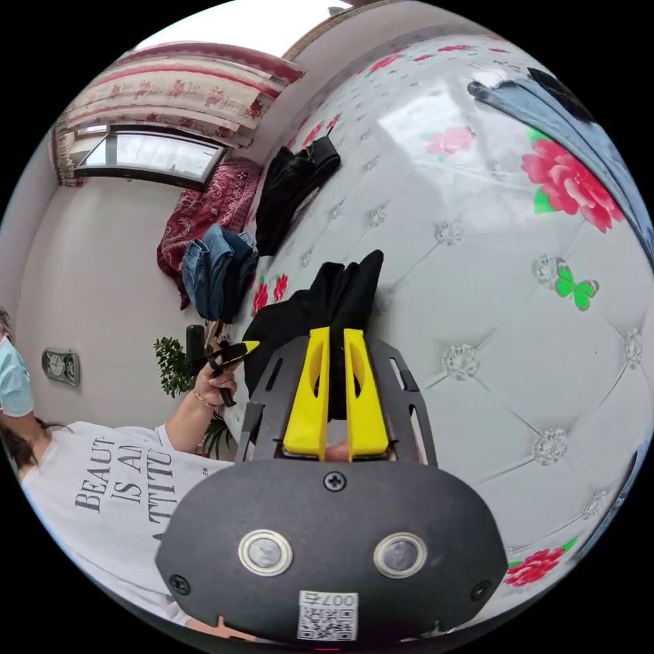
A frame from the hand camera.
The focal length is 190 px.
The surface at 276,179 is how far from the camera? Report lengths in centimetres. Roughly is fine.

approx. 38 centimetres

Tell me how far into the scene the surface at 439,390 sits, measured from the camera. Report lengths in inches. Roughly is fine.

approx. 6 inches

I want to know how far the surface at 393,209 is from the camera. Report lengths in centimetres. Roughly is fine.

approx. 21 centimetres

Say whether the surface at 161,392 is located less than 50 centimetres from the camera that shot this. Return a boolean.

false

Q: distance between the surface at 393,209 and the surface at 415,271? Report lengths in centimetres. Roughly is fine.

approx. 10 centimetres

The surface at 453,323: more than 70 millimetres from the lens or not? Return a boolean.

true

